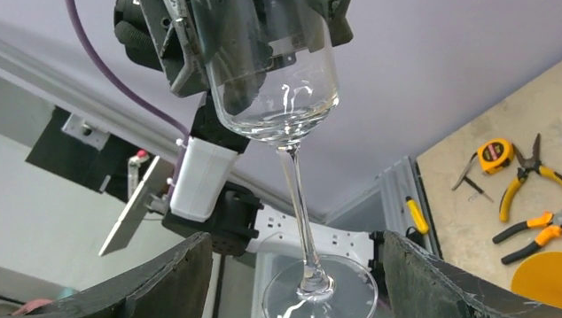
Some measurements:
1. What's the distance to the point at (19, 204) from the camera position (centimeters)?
245.0 centimeters
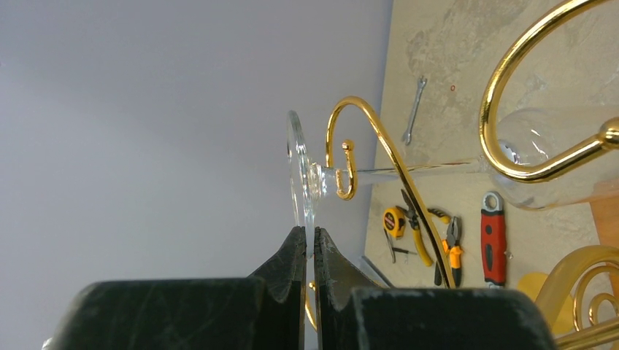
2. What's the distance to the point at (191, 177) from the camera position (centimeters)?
65.2 centimeters
